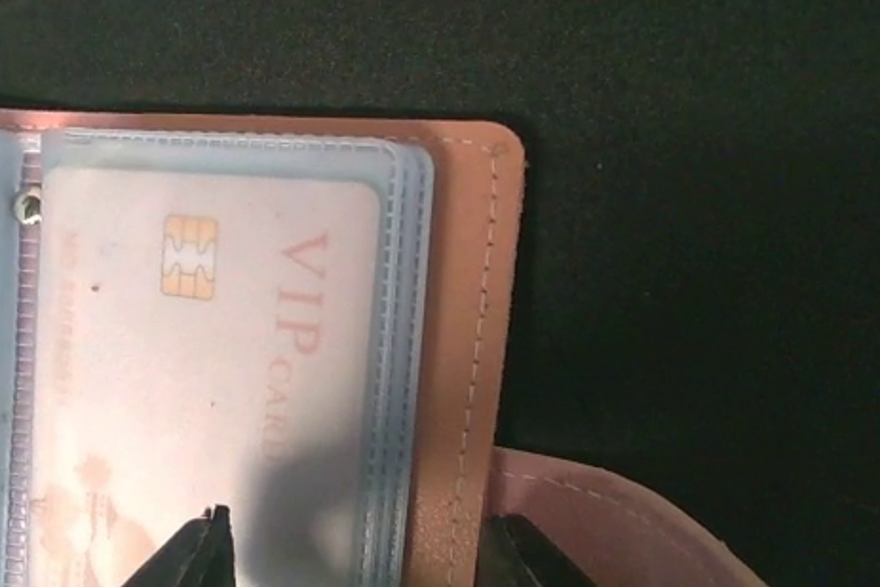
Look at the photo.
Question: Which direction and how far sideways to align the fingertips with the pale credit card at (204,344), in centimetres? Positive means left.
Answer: +2.1

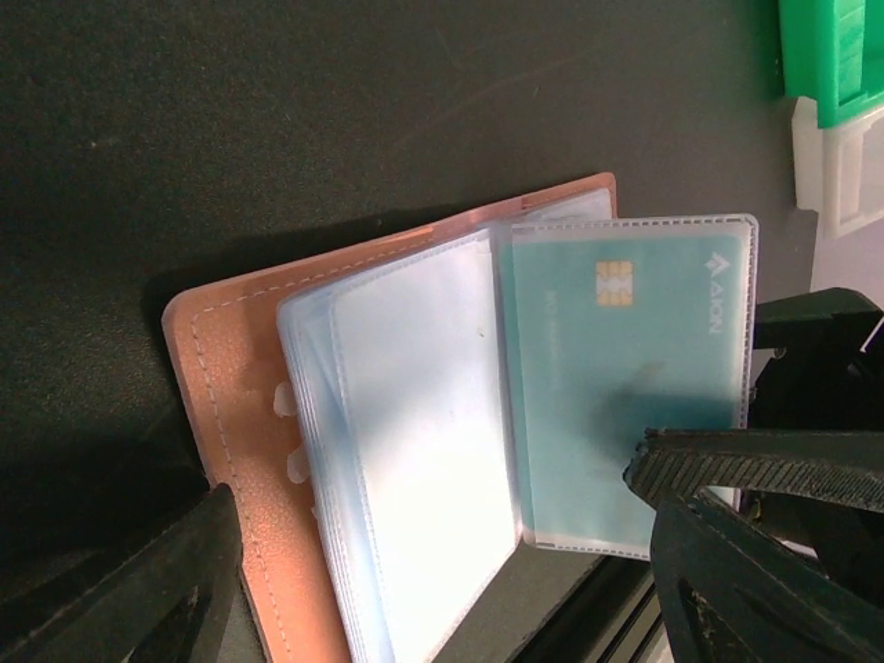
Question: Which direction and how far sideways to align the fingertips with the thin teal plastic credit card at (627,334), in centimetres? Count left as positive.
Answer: -4.2

